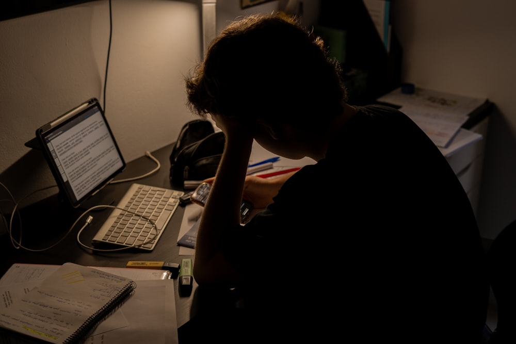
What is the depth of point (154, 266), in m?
1.169
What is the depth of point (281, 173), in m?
1.525
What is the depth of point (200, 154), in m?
1.525
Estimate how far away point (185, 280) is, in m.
1.117
